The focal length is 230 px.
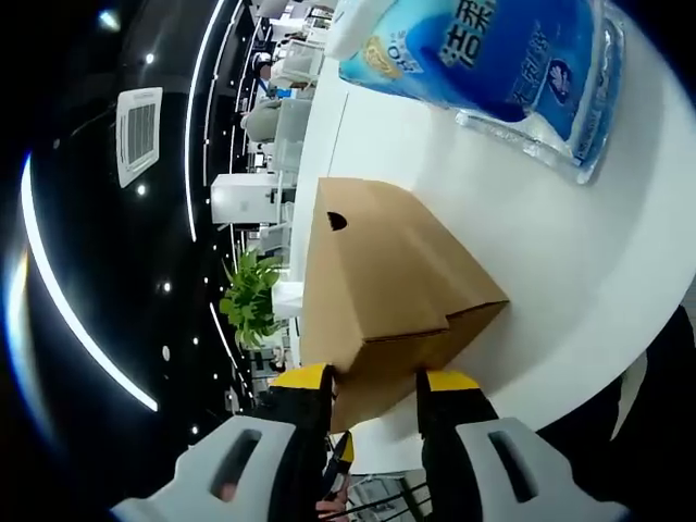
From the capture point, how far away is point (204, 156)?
12.544ft

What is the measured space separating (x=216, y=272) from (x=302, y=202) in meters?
5.36

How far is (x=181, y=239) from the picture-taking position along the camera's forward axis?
331.1 cm

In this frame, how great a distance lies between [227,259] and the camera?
553.0 cm

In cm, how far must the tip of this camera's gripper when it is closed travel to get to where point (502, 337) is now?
8.3

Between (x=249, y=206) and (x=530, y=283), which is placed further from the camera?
(x=249, y=206)

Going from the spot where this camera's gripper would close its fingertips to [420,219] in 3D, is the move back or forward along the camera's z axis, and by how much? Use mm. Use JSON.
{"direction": "forward", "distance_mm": 46}

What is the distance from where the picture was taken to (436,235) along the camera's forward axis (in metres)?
0.16

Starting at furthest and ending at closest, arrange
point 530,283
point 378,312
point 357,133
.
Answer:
point 357,133 → point 530,283 → point 378,312

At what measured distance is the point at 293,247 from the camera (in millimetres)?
1218

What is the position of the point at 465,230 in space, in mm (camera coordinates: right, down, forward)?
(78, -27, 162)

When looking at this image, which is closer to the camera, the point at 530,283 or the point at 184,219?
the point at 530,283

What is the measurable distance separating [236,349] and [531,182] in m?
6.83

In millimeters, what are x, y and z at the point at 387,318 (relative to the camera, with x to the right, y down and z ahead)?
(9, 21, 89)

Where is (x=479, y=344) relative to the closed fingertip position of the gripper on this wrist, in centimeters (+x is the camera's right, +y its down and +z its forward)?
(7.5, 0.4, 2.3)

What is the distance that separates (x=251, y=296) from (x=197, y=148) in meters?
4.88

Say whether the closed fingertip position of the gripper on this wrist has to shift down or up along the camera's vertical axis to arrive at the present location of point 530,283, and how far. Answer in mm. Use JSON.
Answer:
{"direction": "up", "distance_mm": 45}

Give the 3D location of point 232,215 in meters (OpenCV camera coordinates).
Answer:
(-3.219, -1.218, 4.845)

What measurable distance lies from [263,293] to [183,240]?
4141 mm

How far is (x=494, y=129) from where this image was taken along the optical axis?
4.82 inches

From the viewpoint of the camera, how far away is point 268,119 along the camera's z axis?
198.4 centimetres

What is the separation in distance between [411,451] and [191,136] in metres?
5.31

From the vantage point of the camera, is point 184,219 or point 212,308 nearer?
point 184,219

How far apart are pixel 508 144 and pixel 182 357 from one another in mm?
4828

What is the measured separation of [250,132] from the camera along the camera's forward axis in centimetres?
204.8

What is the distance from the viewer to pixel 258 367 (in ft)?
17.99

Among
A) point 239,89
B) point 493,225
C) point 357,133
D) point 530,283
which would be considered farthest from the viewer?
point 239,89
